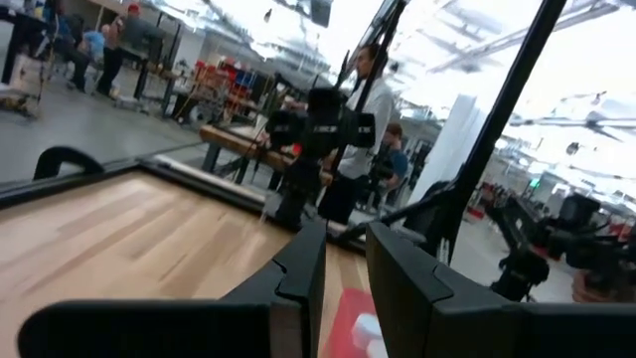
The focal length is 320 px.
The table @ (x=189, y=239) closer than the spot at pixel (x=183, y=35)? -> Yes.
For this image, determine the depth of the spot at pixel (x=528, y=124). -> About 15.1 ft.
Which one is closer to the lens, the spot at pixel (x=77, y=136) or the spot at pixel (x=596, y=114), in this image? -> The spot at pixel (x=77, y=136), by the look of it.
